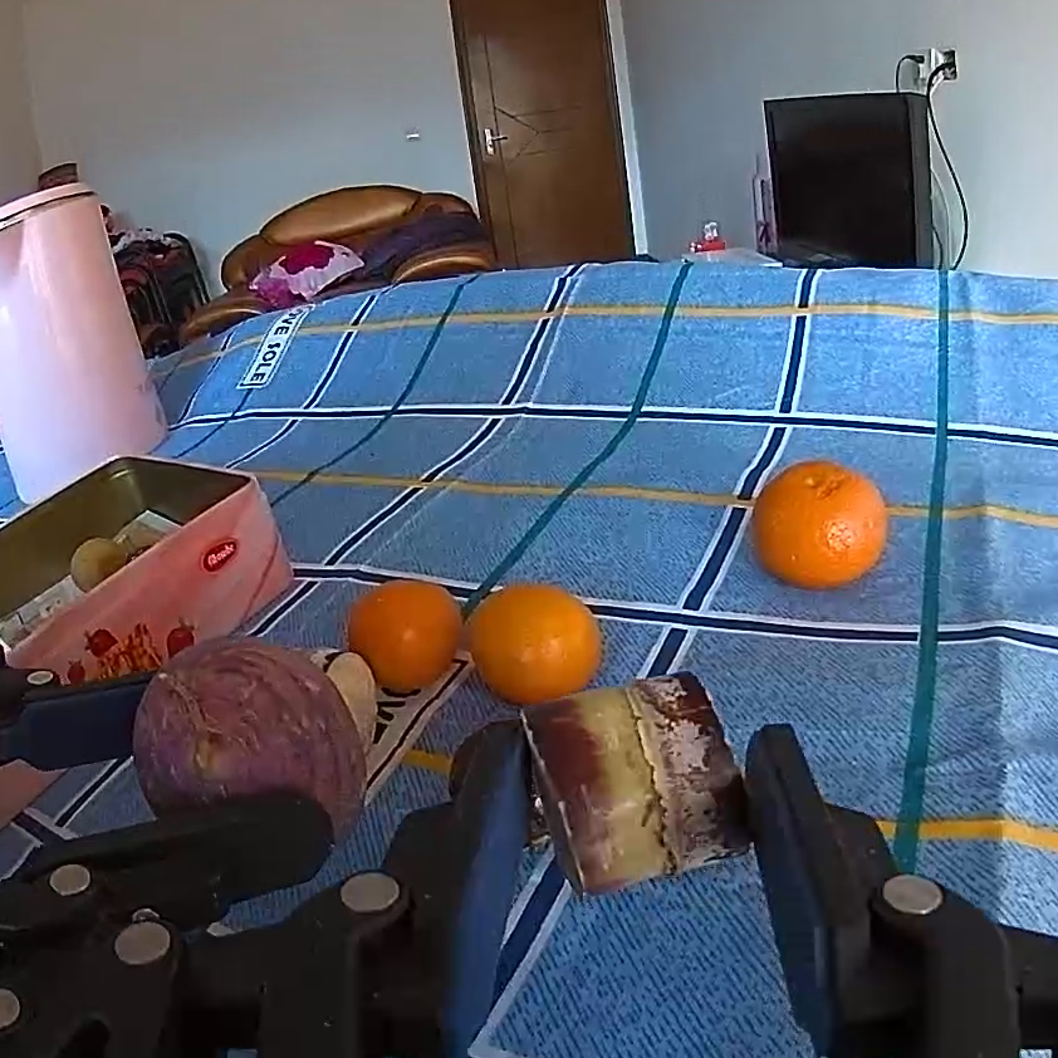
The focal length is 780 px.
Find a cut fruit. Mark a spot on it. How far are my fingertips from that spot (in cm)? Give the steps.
Where the fingertips would meet: pixel (639, 759), depth ≈ 12.9 cm
Cut fruit: pixel (633, 767), depth ≈ 11.0 cm
Ahead = object depth − fingertip depth = 11.0 − 12.9 = -1.9 cm
Right of the fingertips ≈ -0.1 cm
Down from the fingertips ≈ -0.4 cm
Total distance = √(ahead² + right² + down²) = √((-1.9)² + (-0.1)² + (-0.4)²) = 1.9 cm
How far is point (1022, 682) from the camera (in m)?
0.200
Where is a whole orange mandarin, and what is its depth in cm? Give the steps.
Pixel: (822, 517)
Opposite edges: (752, 524), (886, 524)
Size in pixels = 886 − 752 = 134 px
Physical size ≈ 4.6 cm
Depth = focal length × physical size / size in pixels = 780 × 4.6 / 134 = 26.8 cm
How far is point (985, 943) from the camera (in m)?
0.067
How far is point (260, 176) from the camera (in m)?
3.591
